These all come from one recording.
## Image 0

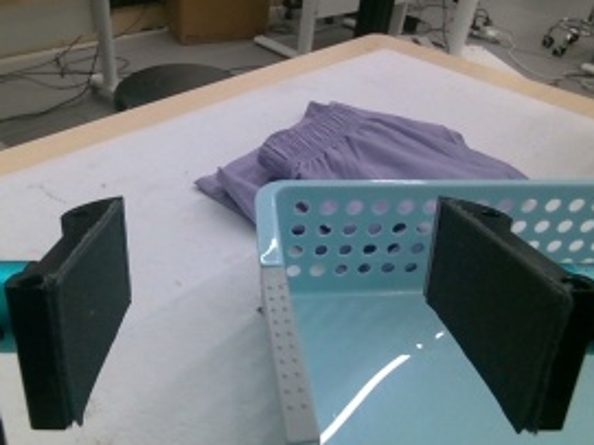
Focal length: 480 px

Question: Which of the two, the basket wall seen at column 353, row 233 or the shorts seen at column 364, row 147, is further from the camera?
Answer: shorts

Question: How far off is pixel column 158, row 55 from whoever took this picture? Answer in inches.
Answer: 94.3

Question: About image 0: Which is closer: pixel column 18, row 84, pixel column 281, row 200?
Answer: pixel column 281, row 200

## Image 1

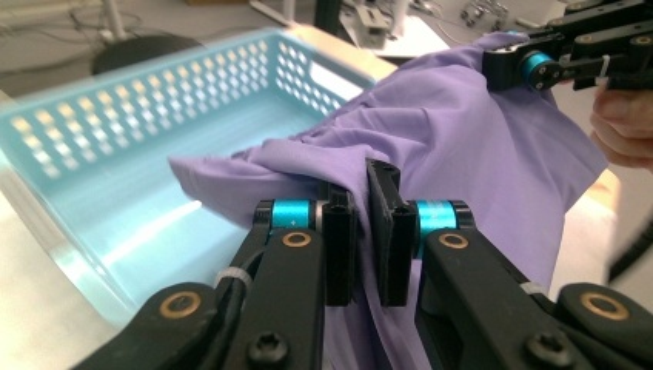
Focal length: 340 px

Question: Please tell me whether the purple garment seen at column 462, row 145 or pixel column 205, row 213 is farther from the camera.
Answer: pixel column 205, row 213

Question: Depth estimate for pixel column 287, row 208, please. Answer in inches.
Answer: 3.5

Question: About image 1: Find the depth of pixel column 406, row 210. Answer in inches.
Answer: 3.2

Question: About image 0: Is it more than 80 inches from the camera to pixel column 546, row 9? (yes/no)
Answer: yes

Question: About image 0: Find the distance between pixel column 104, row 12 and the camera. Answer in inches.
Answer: 67.7

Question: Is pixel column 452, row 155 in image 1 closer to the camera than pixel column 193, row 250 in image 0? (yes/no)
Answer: yes

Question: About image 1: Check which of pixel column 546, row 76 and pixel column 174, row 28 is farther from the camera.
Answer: pixel column 174, row 28

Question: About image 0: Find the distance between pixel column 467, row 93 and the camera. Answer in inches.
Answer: 24.7

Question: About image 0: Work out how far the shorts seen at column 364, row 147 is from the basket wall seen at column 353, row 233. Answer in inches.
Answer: 6.1

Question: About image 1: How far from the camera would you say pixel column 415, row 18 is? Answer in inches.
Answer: 97.2

